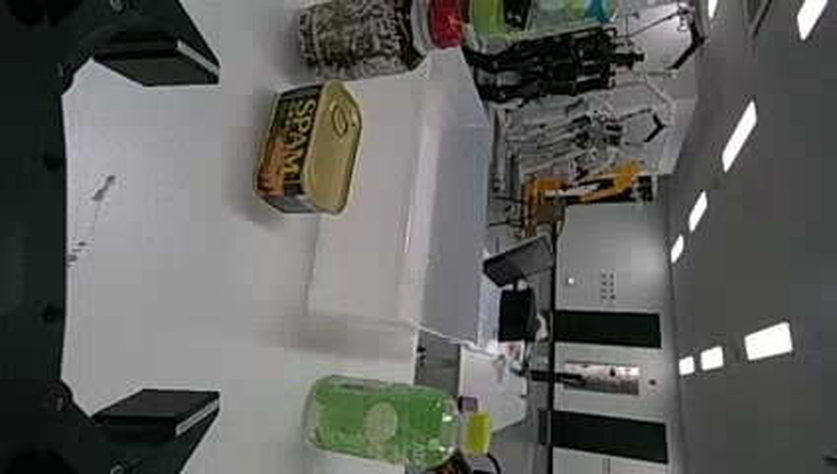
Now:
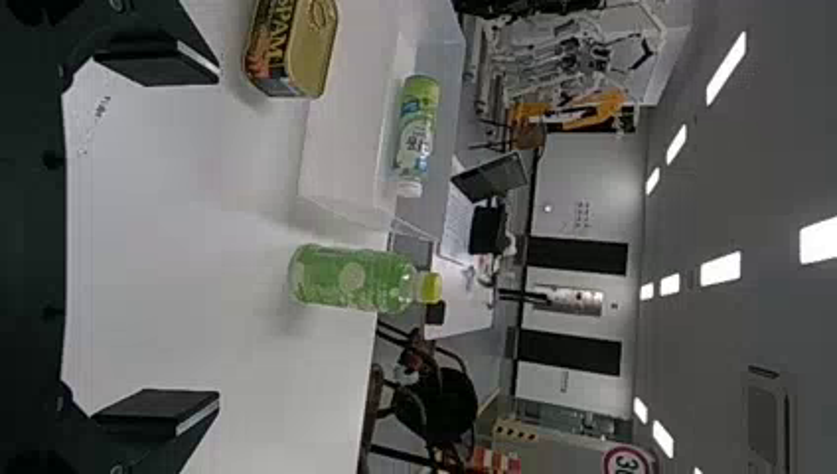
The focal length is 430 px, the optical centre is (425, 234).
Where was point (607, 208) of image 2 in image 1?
[632, 278]
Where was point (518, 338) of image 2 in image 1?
[550, 421]
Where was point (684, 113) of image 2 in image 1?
[702, 181]
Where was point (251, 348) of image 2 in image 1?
out of view
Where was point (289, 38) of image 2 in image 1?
[307, 151]
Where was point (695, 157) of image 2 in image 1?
[719, 223]
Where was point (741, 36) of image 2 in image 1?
[750, 106]
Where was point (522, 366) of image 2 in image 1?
[557, 454]
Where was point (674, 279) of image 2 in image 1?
[715, 352]
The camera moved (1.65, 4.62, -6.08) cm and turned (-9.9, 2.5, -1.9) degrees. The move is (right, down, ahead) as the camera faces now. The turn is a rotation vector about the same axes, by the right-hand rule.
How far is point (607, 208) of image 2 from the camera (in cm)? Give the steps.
Same point in image 1: (632, 278)
Lens distortion: small
With the camera's turn undone = (632, 278) rotated by (9.9, -2.5, 1.9) degrees = (608, 210)
Disparity in y = 210 - 208 = 2 px, too small to triangulate
Estimated depth: about 750.2 cm
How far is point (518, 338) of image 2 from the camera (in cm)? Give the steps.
Same point in image 1: (550, 421)
Lens distortion: small
With the camera's turn undone = (550, 421) rotated by (9.9, -2.5, 1.9) degrees = (519, 340)
Disparity in y = 340 - 338 = 2 px, too small to triangulate
Estimated depth: about 803.2 cm
